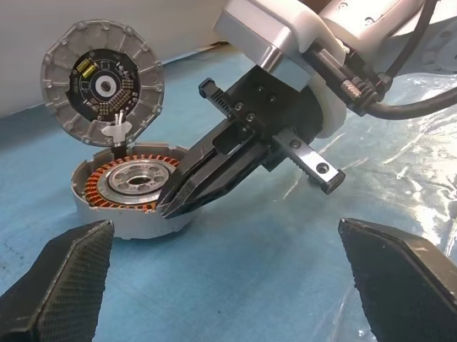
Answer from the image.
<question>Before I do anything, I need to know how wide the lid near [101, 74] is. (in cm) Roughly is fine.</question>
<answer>8 cm</answer>
